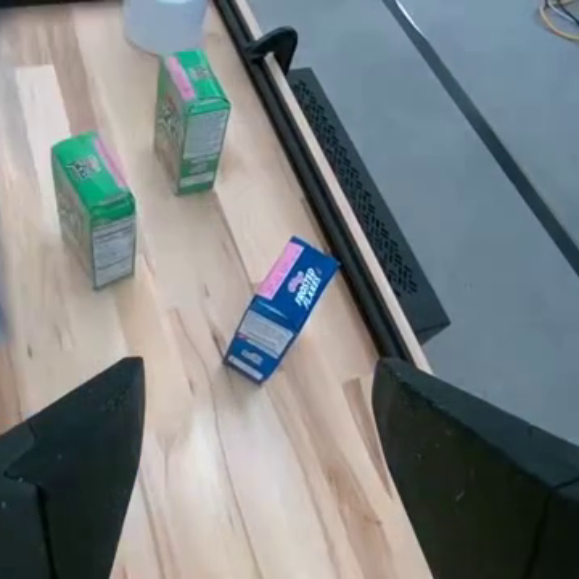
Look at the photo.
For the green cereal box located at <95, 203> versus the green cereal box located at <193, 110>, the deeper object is the green cereal box located at <193, 110>.
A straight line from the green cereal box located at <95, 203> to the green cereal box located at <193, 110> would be 13 cm long.
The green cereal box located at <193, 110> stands 13 cm high.
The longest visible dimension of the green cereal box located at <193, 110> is 14 cm.
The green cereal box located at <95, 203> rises 13 cm from the tabletop.
